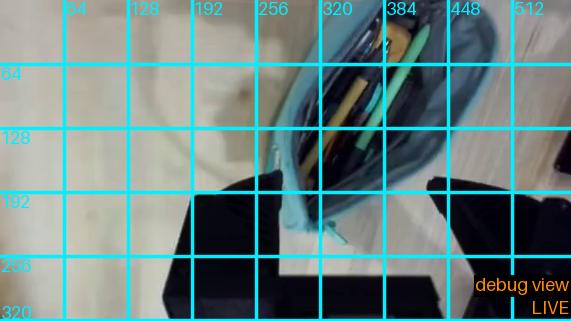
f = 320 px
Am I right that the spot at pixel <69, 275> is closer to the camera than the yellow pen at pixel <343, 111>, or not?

nope

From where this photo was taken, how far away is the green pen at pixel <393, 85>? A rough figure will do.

around 28 centimetres

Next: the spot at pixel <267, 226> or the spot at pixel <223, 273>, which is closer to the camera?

the spot at pixel <223, 273>

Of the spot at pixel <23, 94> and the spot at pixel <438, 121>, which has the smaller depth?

the spot at pixel <438, 121>

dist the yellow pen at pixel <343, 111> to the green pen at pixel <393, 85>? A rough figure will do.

around 5 centimetres

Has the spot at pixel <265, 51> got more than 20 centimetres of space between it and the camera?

yep

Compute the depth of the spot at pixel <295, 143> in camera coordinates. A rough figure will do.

around 27 centimetres

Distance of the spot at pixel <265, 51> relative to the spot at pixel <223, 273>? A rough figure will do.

around 22 centimetres

